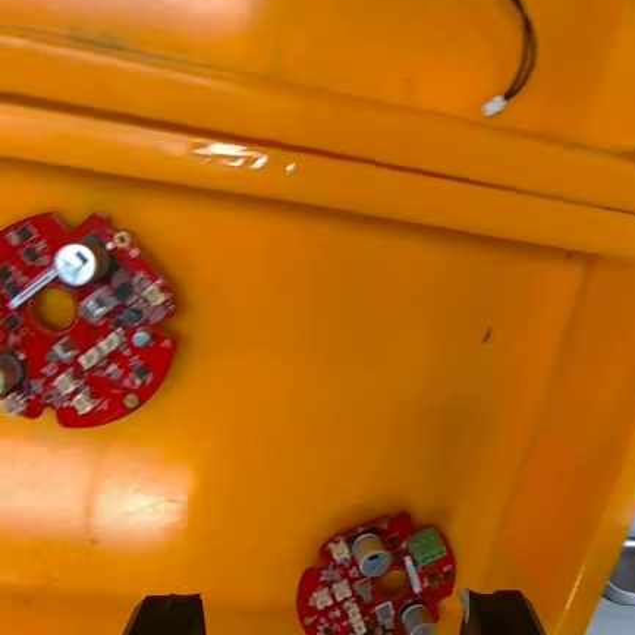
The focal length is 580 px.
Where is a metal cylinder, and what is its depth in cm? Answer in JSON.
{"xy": [370, 553], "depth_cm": 28.3}
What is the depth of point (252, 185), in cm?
17.7
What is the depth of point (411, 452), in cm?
29.3
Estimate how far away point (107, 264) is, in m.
0.233
